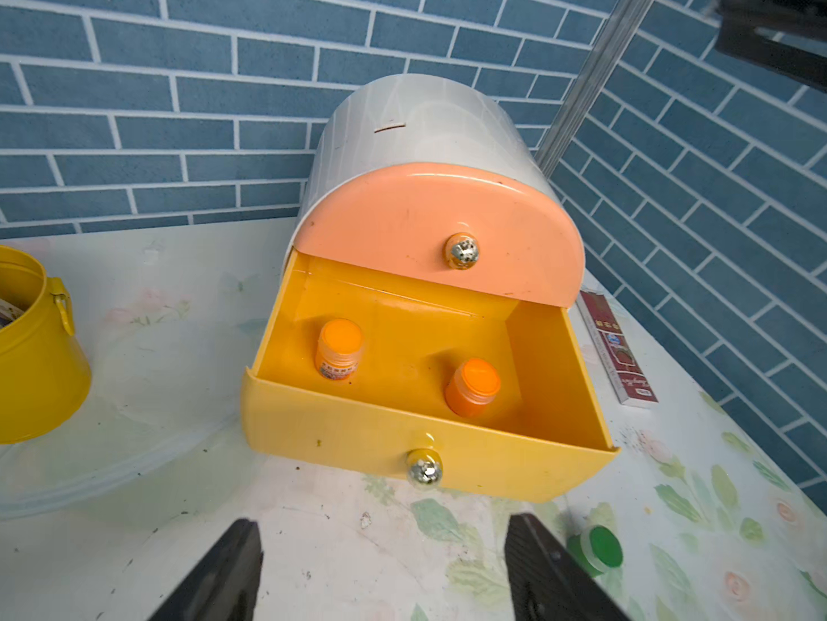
From the jaws, how far left or right is the yellow pencil cup at pixel x=0, y=364 (cm)?
Answer: left 25.3
How far must the end effector move forward until its tips are level with the yellow pencil cup at pixel x=0, y=364 (cm)? Leave out the unit.
Answer: 14.7
